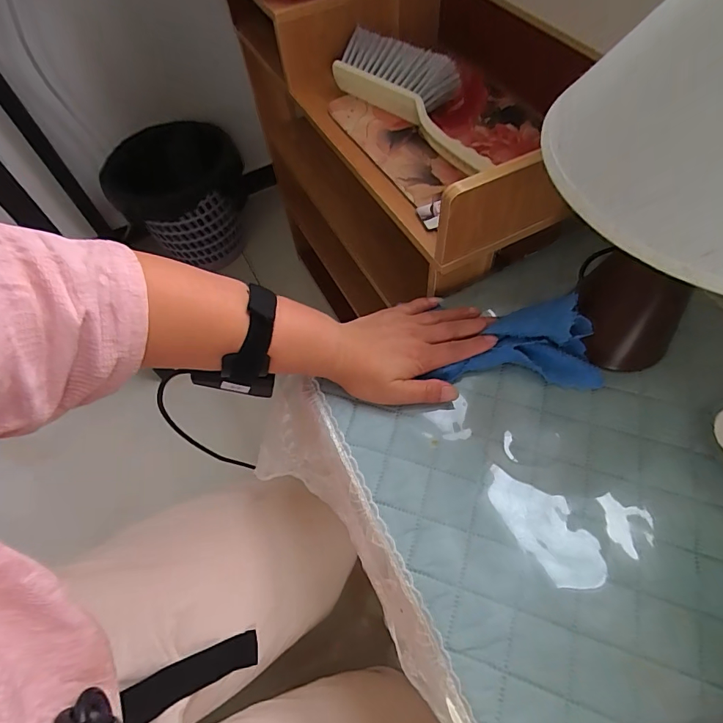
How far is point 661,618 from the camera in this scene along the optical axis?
29.8 centimetres

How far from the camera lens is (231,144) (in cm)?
101.7

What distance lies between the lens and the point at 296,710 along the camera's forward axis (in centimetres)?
42.6

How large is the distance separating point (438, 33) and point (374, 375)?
0.550 metres

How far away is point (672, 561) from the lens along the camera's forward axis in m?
0.315

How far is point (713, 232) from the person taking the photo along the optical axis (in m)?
0.210

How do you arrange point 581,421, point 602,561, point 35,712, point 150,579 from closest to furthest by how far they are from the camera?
point 35,712, point 602,561, point 581,421, point 150,579

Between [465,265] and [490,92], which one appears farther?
[490,92]

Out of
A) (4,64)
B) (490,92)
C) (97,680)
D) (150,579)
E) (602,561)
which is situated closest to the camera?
(97,680)

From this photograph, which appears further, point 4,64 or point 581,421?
point 4,64

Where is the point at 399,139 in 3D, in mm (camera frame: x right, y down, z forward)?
(45, -259, 519)

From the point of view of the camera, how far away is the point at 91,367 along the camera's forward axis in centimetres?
27.0

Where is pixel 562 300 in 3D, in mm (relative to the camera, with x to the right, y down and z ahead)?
(174, -53, 385)

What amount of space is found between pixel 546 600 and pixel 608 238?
0.241 meters

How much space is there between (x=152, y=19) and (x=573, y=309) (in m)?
0.928

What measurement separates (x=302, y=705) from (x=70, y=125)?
1134 millimetres

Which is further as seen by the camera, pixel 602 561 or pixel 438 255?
pixel 438 255

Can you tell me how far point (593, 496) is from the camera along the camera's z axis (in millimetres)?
343

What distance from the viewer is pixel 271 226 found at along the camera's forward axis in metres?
1.420

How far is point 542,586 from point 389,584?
10.8 centimetres

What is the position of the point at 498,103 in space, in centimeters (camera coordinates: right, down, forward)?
(16.5, -31.2, 53.7)

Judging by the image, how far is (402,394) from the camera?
1.234ft

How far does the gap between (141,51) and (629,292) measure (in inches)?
40.18
